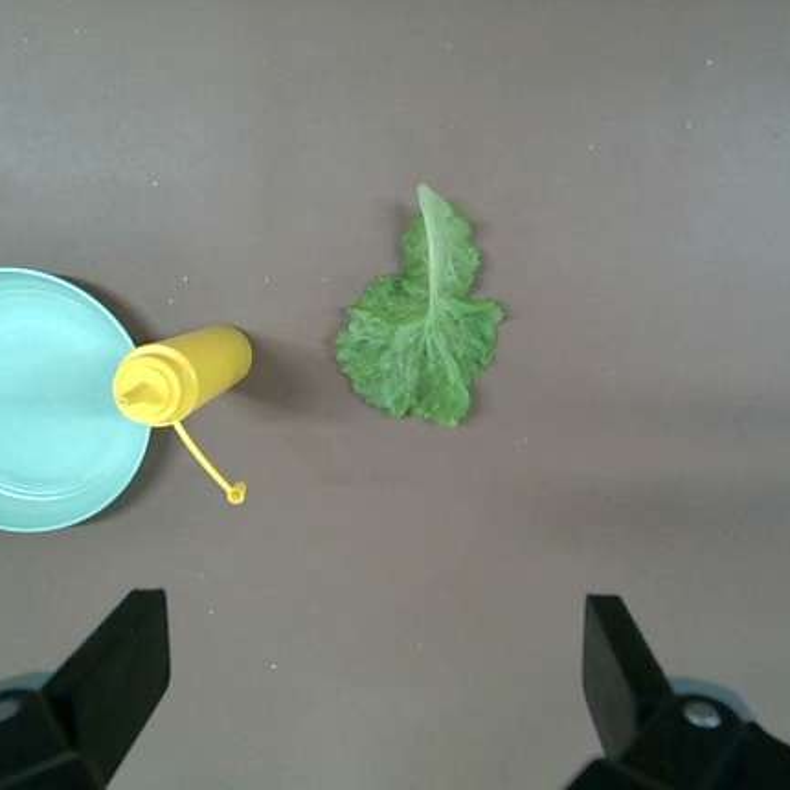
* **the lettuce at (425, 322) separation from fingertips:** 362 mm.
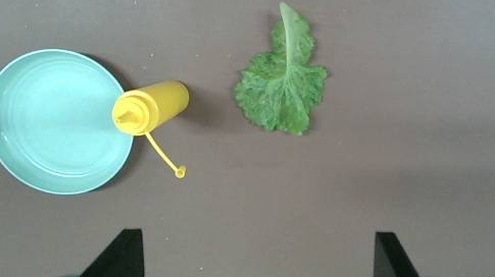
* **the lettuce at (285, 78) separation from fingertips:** 367 mm.
